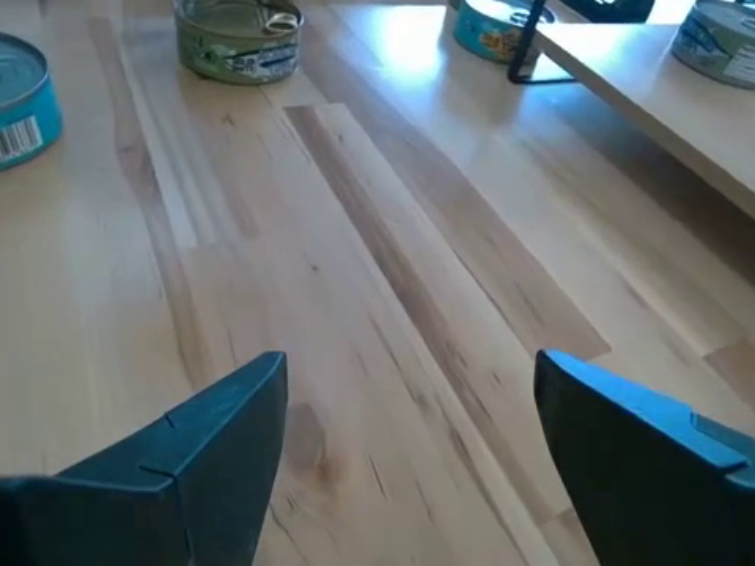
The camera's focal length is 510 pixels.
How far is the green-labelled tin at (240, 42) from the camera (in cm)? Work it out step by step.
Actual size ≈ 7.9 cm
Edge pixels: (178, 42), (299, 42)
Apparent size = 299 − 178 = 121 px
Distance from the camera = focal length × actual size ÷ apparent size = 510 × 7.9 ÷ 121 = 33.3 cm
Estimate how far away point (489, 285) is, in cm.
25.6
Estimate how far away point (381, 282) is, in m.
0.244
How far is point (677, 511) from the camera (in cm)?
6.4
